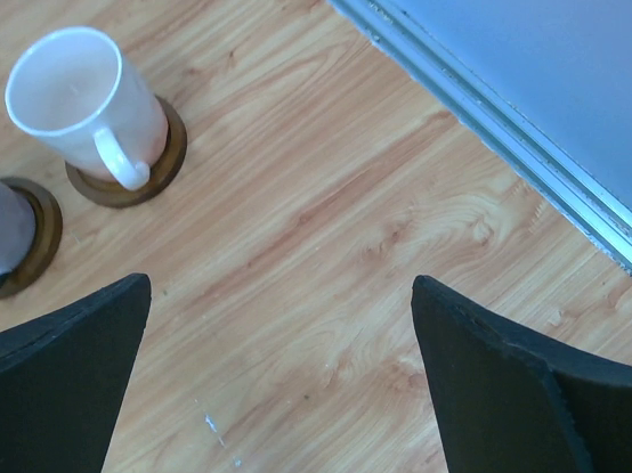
If you measured from the camera, would the pink cup seen at (86, 96) or point (221, 27) be closer? Answer: pink cup seen at (86, 96)
If you measured from the camera, would point (362, 412) or the metal rail seen at (484, 119) be closer? Answer: point (362, 412)
depth of point (183, 384)
Report lengths in centimeters. A rough figure will do. Leave out the unit. Answer: 32
